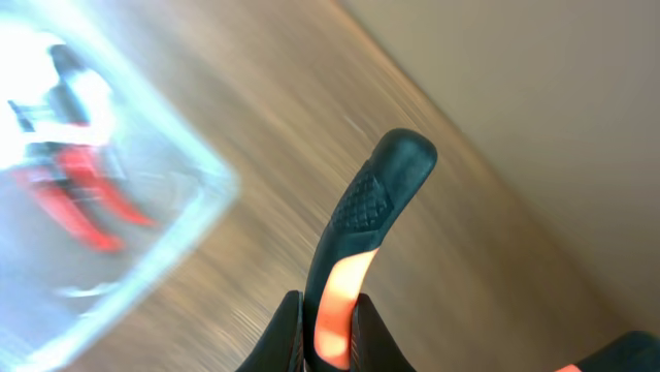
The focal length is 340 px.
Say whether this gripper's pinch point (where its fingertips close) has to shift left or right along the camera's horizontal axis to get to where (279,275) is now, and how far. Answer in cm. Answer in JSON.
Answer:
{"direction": "left", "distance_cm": 5.0}

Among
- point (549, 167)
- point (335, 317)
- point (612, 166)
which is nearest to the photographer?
point (335, 317)

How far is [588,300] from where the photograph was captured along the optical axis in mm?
500

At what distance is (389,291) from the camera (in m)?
0.396

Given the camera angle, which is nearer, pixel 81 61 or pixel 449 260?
pixel 81 61

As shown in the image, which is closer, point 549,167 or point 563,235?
point 549,167

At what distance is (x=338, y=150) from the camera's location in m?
0.396

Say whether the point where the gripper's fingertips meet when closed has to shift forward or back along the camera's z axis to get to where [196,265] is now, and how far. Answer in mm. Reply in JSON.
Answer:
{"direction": "forward", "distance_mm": 237}

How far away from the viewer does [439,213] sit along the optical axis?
0.432 m

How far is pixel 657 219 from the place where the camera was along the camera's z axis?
1.228 feet

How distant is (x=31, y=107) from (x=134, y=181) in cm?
10.8

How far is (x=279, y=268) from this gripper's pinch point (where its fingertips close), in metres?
0.273

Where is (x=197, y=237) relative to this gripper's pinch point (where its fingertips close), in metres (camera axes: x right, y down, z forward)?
(-0.130, 0.017, 0.240)

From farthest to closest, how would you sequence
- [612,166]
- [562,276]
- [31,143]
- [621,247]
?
[562,276] > [621,247] > [612,166] > [31,143]

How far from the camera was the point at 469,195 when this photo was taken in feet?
1.479

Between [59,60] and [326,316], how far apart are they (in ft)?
1.235

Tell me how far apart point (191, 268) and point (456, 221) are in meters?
0.325

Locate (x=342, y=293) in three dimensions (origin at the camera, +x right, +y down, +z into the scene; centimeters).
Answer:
(0.4, 2.6, 7.9)

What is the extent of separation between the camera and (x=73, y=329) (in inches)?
11.53

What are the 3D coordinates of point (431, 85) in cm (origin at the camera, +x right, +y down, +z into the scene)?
(13.6, -12.9, 43.3)

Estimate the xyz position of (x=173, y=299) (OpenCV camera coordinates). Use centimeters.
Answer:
(-14.8, 11.0, 32.1)

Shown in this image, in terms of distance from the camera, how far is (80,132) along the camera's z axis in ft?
1.025

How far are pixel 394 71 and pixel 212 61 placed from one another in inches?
8.84

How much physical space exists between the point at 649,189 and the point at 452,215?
0.657ft

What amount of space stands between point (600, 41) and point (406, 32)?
187 millimetres

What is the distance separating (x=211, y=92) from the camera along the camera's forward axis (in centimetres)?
35.7
